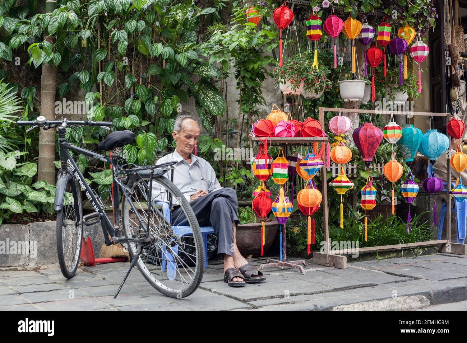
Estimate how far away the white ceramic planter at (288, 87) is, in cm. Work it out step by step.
Edge pixels: (279, 87), (303, 88)
Real span ≈ 25.2 cm
Apparent span = √((303 - 279)² + (88 - 87)²) = 24 px
Focal length ≈ 490 px
Depth = focal length · real span / apparent span = 490 · 25.2 / 24 = 514.5 cm
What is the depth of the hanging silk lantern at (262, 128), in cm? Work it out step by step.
Edge pixels: (251, 128), (274, 128)
Real span ≈ 20.1 cm
Apparent span = 274 - 251 = 23 px
Depth = focal length · real span / apparent span = 490 · 20.1 / 23 = 428.2 cm
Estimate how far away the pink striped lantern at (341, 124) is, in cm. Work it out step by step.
Edge pixels: (331, 131), (349, 118)
Real span ≈ 21.5 cm
Apparent span = √((349 - 331)² + (131 - 118)²) = 22 px
Depth = focal length · real span / apparent span = 490 · 21.5 / 22 = 478.9 cm
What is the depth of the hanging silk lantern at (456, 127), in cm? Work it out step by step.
Edge pixels: (446, 124), (463, 133)
Real span ≈ 21.2 cm
Apparent span = √((463 - 446)² + (133 - 124)²) = 19 px
Depth = focal length · real span / apparent span = 490 · 21.2 / 19 = 546.7 cm
